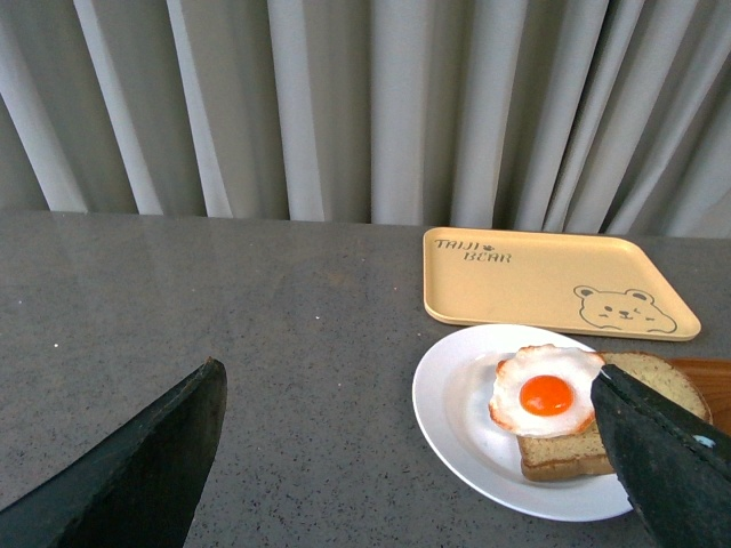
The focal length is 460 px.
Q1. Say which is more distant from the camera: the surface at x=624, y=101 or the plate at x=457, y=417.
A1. The surface at x=624, y=101.

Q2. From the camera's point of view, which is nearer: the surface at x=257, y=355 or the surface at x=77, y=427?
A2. Going with the surface at x=77, y=427.

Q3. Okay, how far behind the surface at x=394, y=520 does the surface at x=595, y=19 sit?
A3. It's 7.9 in farther away.

